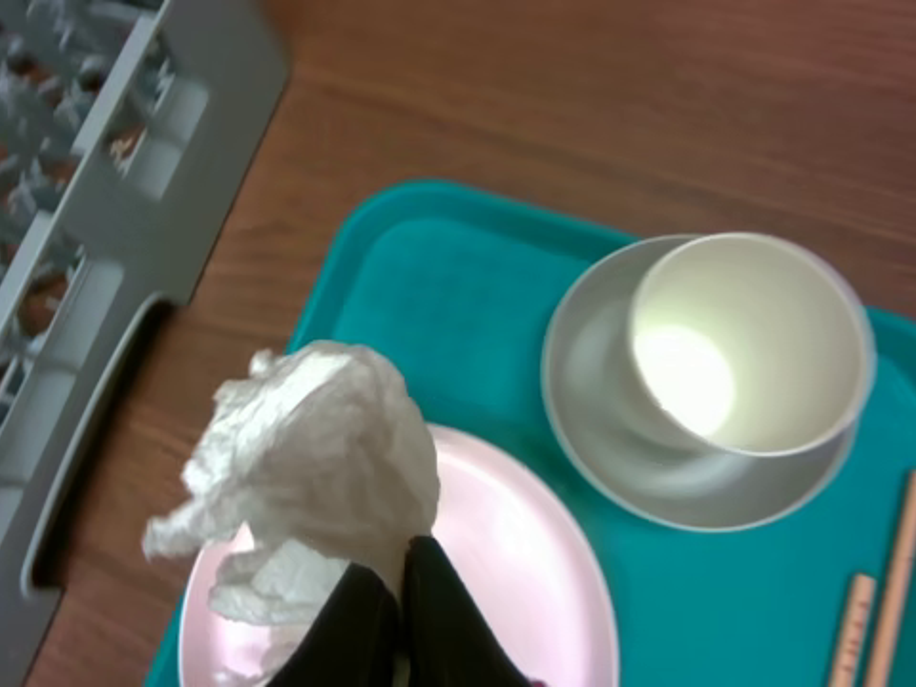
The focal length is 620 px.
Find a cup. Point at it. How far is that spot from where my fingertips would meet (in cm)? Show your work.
Where the fingertips would meet: at (397, 568), depth ≈ 9.5 cm
Cup: at (745, 355), depth ≈ 20.7 cm
Ahead = object depth - fingertip depth = 20.7 - 9.5 = 11.2 cm
Right of the fingertips ≈ 11.7 cm
Down from the fingertips ≈ -3.0 cm
Distance = √(ahead² + right² + down²) = √(11.2² + 11.7² + (-3.0)²) = 16.5 cm
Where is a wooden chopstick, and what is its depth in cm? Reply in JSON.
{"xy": [903, 556], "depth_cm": 25.9}
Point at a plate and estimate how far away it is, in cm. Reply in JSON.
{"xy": [508, 533], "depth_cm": 27.4}
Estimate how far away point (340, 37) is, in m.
0.365
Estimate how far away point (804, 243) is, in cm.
30.3
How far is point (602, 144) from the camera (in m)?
0.329
